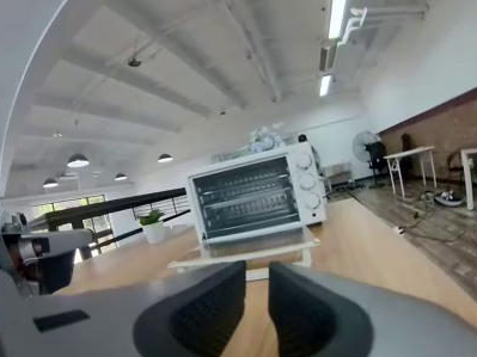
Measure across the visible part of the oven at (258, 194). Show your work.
Actual size ≈ 42.1 cm
Opposite edges: (192, 210), (321, 180)
Size in pixels = sqrt((321 - 192)^2 + (210 - 180)^2) = 132 px
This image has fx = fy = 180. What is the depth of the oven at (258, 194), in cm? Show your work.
Depth = focal length * actual size / size in pixels = 180 * 42.1 / 132 = 57.4 cm
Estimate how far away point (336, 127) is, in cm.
548.1
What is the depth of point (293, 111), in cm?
580.9
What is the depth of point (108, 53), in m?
2.40
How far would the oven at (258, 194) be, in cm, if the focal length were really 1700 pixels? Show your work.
Depth = focal length * actual size / size in pixels = 1700 * 42.1 / 132 = 542.2 cm
